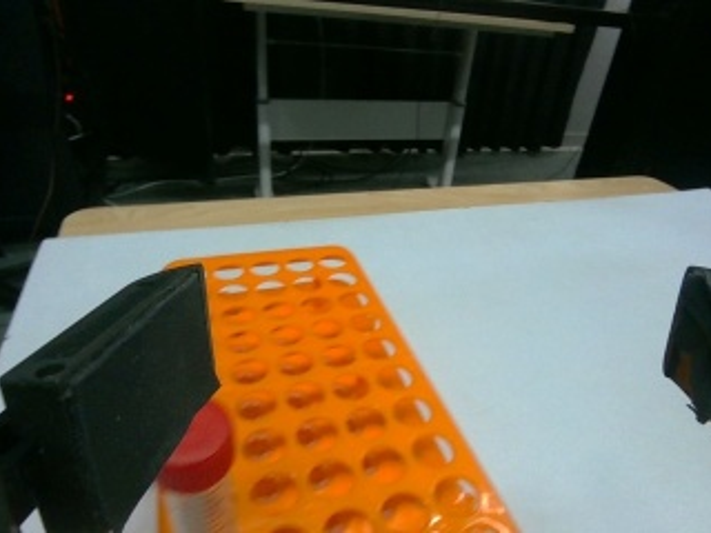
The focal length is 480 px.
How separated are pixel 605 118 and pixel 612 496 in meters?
1.542

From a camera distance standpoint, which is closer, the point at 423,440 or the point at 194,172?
the point at 423,440

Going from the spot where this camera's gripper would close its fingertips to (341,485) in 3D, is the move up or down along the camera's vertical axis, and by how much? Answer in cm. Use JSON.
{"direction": "down", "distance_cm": 7.9}

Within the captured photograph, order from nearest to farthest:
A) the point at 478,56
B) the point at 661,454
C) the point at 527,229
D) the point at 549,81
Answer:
the point at 661,454 < the point at 527,229 < the point at 478,56 < the point at 549,81

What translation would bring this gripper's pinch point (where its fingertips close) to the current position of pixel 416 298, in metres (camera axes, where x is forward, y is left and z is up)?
(0.268, -0.030, -0.018)

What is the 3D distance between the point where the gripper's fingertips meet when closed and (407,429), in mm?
122

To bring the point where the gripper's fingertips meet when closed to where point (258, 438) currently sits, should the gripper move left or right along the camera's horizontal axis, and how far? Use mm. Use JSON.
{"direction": "left", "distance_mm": 59}

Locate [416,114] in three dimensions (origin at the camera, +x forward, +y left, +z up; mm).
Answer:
(1907, -245, 605)

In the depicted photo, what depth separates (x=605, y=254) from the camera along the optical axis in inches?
18.25

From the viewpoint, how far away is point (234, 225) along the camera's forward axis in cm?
49.0

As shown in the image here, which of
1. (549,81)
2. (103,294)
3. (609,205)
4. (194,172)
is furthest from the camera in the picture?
(549,81)

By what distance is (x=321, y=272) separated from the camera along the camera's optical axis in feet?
1.049

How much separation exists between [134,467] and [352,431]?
0.504 feet

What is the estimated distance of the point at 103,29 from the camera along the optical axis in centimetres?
167.9

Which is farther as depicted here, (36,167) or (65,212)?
(65,212)

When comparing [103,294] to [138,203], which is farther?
[138,203]

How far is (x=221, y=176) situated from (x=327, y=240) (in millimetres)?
1750

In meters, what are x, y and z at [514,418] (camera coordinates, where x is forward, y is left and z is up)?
(0.284, -0.096, -0.092)

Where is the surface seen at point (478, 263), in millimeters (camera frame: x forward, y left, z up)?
(433, -113, 3)

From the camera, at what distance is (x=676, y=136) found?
123.4 centimetres

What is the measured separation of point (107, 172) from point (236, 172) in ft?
1.594

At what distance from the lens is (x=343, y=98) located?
203.0 cm

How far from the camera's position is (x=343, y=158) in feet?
7.669

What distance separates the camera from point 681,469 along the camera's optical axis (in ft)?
0.846

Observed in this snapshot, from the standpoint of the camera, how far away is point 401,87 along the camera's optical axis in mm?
2079

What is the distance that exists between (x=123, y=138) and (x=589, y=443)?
6.547ft

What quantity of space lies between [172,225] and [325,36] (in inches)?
63.94
